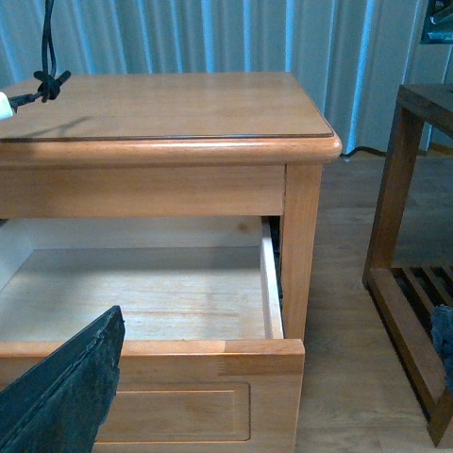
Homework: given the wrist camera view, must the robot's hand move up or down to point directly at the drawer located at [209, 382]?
down
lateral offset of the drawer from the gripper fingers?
left: 3.1cm
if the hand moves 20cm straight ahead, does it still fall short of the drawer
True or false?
false
